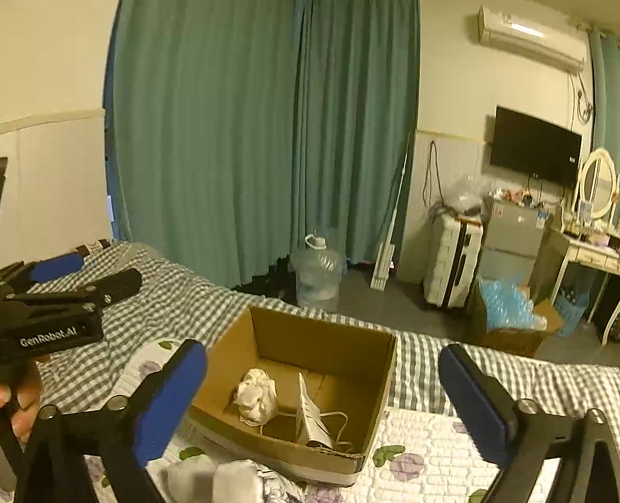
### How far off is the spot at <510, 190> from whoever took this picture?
The depth is 5.3ft.

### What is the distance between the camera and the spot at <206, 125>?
Approximately 4.2ft.

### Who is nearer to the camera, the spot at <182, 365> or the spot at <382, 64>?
The closer one is the spot at <182, 365>.

